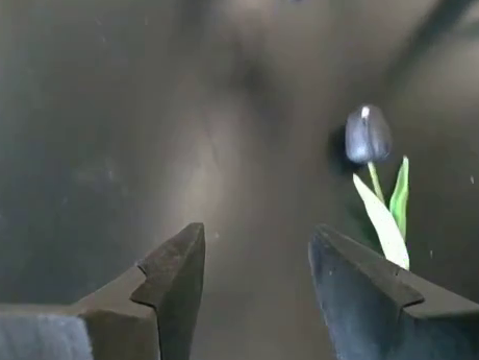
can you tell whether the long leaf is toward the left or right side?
right

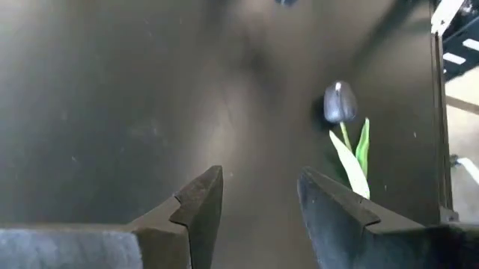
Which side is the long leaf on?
right

